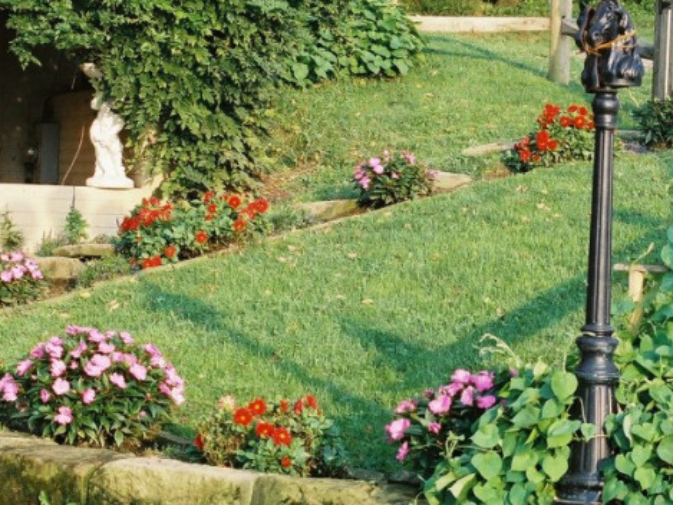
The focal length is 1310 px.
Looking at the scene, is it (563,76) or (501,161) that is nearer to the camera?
(501,161)

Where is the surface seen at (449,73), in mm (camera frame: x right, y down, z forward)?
(1475, -2325, 17026)

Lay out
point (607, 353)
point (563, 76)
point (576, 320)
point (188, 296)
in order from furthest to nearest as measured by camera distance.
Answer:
point (563, 76), point (188, 296), point (576, 320), point (607, 353)

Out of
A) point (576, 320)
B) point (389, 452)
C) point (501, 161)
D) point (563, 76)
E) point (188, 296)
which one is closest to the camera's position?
point (389, 452)

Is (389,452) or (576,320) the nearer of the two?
(389,452)

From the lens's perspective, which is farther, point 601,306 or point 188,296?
point 188,296

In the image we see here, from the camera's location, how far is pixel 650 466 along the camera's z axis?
4.62 m

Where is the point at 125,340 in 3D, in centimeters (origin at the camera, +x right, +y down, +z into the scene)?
(-111, 46, 696)

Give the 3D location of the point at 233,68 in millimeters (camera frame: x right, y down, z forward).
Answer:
(-977, -1747, 12485)

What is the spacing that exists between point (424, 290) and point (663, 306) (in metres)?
3.70

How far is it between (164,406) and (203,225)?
3902 mm

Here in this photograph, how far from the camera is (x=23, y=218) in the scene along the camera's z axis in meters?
12.4

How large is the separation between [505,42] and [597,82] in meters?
16.0

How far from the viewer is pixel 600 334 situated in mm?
4832

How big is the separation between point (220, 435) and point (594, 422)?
2.01 meters

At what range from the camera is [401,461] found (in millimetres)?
5494

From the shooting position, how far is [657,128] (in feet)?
39.5

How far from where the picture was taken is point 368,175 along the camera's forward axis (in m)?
11.3

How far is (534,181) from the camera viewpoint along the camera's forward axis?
1094 centimetres

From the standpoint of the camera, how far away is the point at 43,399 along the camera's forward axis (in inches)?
263

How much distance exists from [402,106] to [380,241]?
5.94 meters

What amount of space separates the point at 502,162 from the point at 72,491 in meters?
7.11

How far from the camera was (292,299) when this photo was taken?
29.0ft
